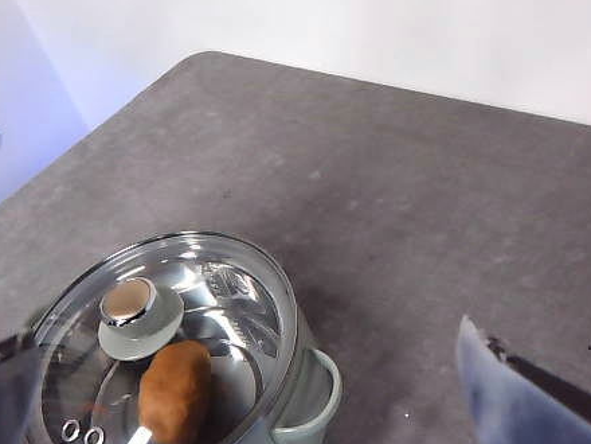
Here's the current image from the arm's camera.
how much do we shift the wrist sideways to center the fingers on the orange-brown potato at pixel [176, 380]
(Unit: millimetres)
left 62

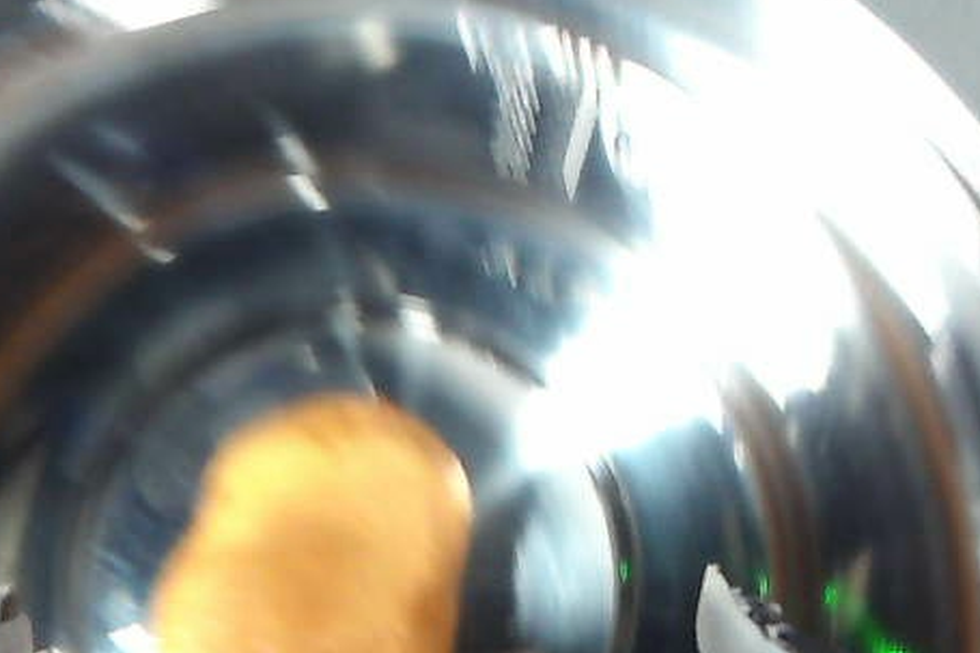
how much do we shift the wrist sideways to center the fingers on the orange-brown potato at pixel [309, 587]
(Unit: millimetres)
left 10

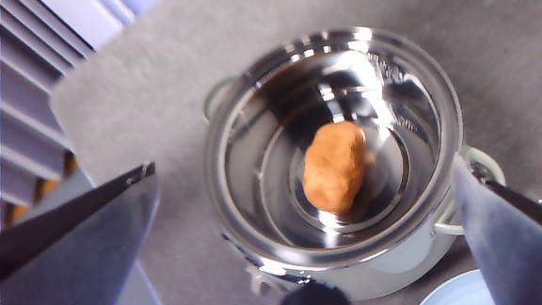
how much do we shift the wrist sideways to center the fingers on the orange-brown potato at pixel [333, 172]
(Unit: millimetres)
right 23

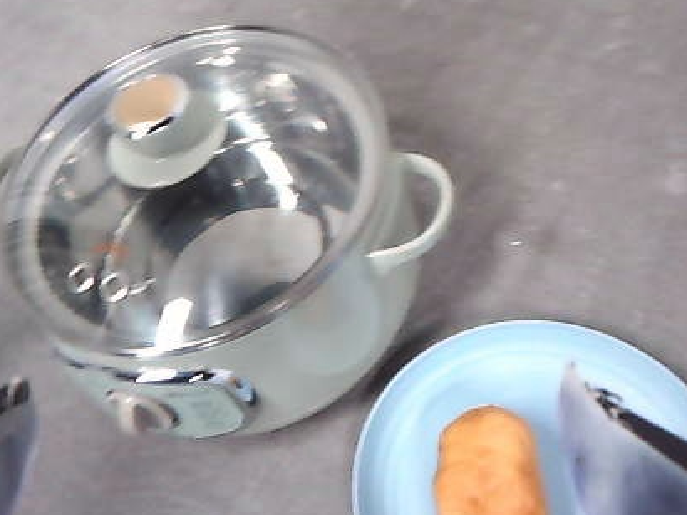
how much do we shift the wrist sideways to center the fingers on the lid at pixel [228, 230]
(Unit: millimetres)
left 55

